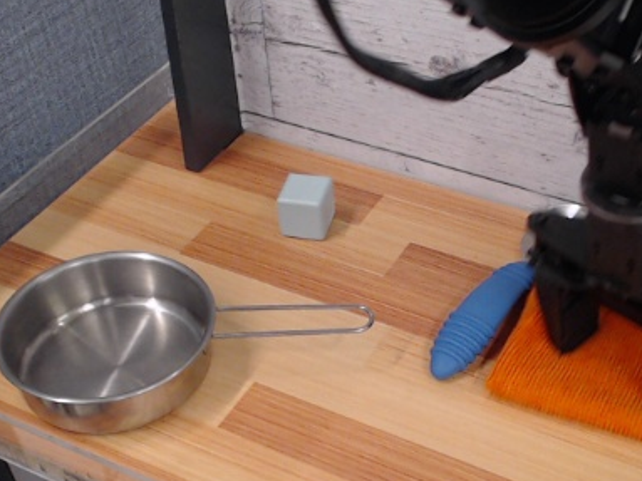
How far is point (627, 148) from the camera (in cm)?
35.7
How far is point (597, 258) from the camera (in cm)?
41.0
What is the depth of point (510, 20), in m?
0.267
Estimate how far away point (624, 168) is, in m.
0.364
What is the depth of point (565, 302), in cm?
44.8
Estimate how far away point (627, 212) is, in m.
0.374
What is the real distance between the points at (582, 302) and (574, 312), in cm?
0.6
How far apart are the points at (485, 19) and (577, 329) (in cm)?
22.0
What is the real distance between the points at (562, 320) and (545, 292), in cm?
1.7
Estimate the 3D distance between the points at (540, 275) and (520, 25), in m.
0.185
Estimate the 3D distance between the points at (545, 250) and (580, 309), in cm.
3.3
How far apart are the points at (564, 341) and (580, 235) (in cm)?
5.6
